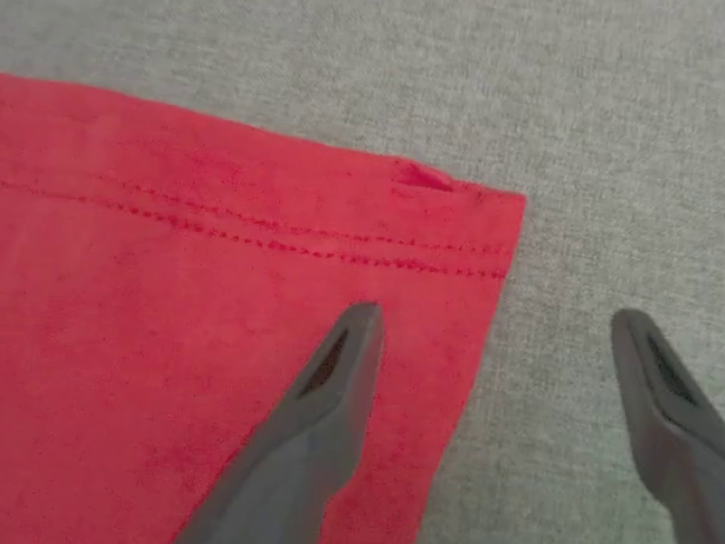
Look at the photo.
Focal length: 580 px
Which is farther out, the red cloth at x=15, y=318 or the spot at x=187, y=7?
spot at x=187, y=7
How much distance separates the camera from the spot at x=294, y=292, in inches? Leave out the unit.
5
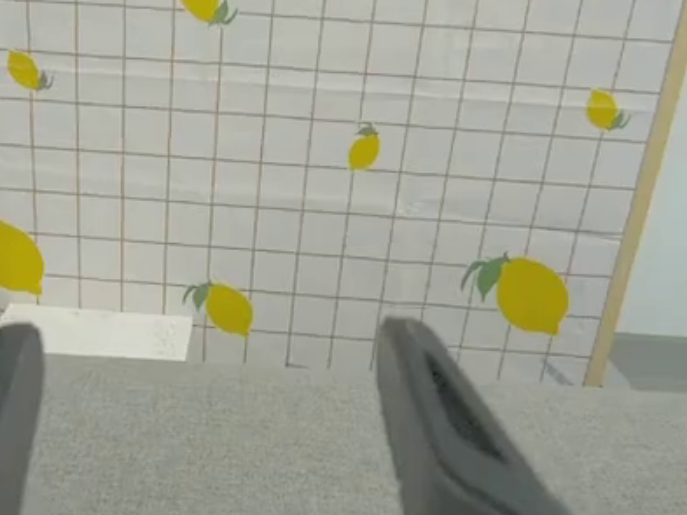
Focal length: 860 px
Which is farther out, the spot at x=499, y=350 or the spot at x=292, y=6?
spot at x=499, y=350
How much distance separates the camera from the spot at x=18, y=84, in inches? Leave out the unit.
34
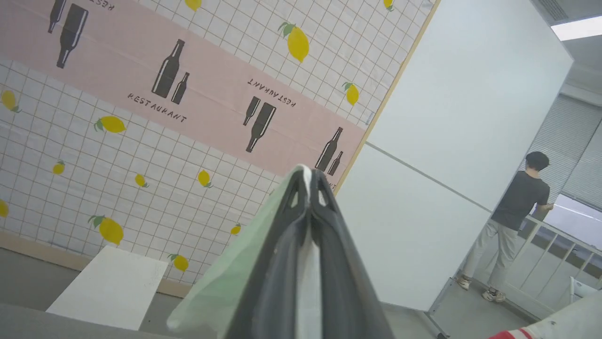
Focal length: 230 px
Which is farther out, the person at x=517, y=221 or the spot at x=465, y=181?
person at x=517, y=221
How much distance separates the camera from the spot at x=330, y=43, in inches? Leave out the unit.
31
